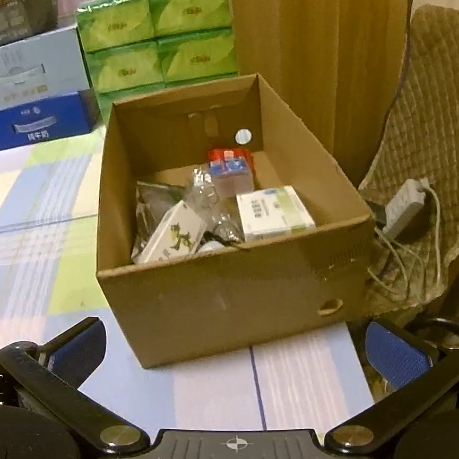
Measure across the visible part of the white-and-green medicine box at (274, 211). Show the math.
True size ≈ 7.4 cm
Opposite edges: (240, 218), (304, 205)
Size in the image = √((304 − 240)² + (218 − 205)²) = 65 px
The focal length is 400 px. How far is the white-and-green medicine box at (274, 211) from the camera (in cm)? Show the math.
Distance = focal length × true size / size in the image = 400 × 7.4 / 65 = 45.5 cm
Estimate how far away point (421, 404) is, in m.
0.064
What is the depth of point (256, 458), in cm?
5.2
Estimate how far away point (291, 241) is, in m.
0.284
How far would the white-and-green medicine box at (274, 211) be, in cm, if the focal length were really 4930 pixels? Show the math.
Distance = focal length × true size / size in the image = 4930 × 7.4 / 65 = 561.3 cm
